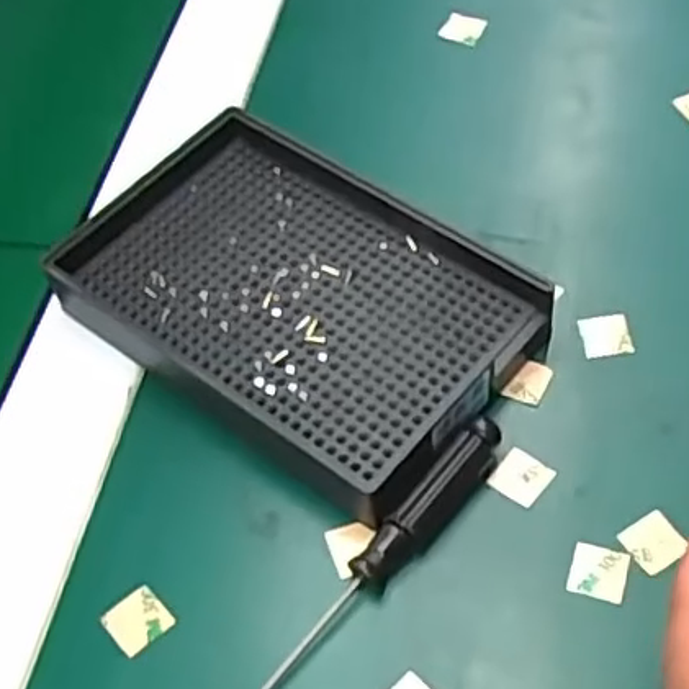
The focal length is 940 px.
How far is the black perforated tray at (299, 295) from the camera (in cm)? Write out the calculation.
Edges: (144, 175), (482, 414)
Actual size ~ 13.1 cm
Apparent size = sqrt((482 - 144)**2 + (414 - 175)**2) = 414 px
Distance = focal length * actual size / apparent size = 940 * 13.1 / 414 = 29.7 cm
